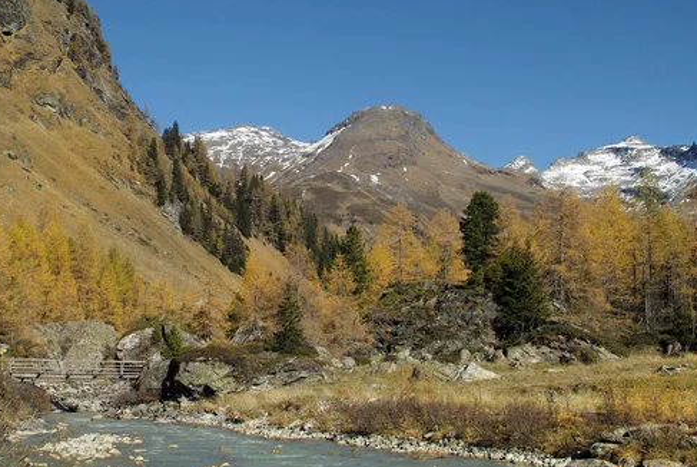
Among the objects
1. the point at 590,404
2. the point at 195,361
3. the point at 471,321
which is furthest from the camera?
the point at 471,321

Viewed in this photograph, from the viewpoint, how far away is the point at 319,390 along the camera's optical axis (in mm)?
44927

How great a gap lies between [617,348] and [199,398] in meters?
37.9

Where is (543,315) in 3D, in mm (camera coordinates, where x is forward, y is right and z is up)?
(62530, 18778, -7957)

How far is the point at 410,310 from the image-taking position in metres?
70.9

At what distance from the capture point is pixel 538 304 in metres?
62.4

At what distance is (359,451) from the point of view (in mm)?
28433

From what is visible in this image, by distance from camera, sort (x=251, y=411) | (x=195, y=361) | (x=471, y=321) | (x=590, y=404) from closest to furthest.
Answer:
1. (x=590, y=404)
2. (x=251, y=411)
3. (x=195, y=361)
4. (x=471, y=321)

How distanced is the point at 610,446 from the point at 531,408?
210 inches

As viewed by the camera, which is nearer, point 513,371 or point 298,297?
point 513,371

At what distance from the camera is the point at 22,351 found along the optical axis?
220 ft

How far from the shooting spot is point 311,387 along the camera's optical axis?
1878 inches

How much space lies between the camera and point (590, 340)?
60.3 metres

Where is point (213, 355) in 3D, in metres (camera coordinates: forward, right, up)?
(54.60, -11.38, -10.36)

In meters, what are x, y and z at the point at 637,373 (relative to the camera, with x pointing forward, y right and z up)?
(38.36, 17.11, -8.27)

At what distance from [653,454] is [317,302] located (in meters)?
59.5

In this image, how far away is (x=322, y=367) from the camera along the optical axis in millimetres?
55891

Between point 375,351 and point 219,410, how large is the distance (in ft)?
82.4

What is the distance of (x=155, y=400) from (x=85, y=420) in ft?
36.9

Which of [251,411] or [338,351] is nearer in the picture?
[251,411]

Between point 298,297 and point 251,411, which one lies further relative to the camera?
point 298,297

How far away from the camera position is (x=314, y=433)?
114ft

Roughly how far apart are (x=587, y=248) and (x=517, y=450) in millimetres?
49050
